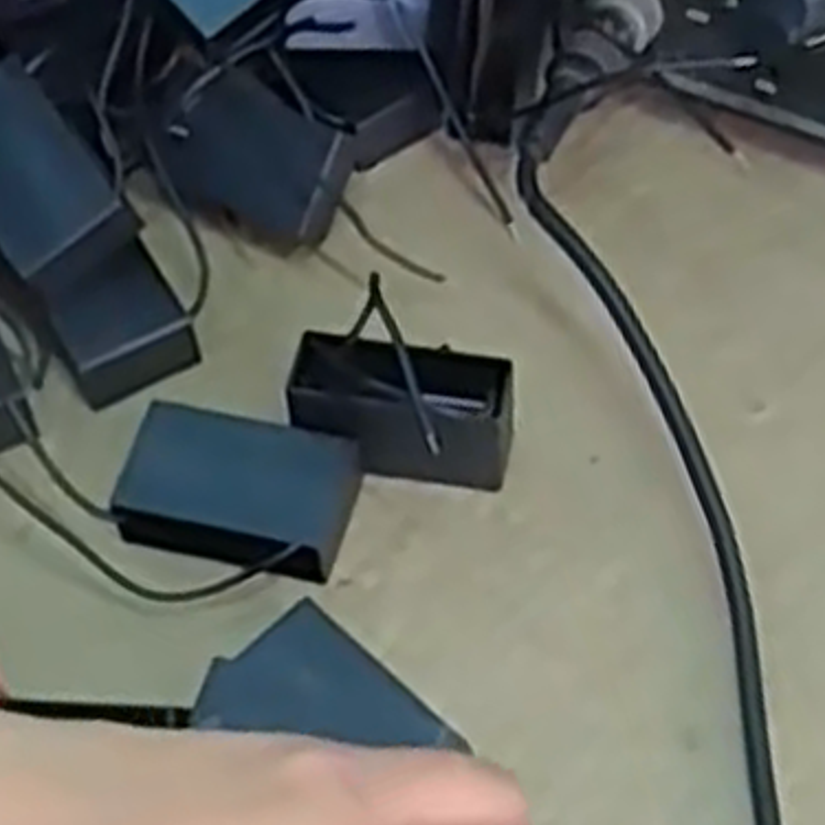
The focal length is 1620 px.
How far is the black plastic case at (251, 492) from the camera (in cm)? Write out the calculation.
Edge pixels: (123, 464), (351, 514)
Physical span ≈ 5.2 cm
Span in pixels = √((351 - 123)² + (514 - 464)²) = 233 px
Depth = focal length × physical span / span in pixels = 1620 × 5.2 / 233 = 36.2 cm
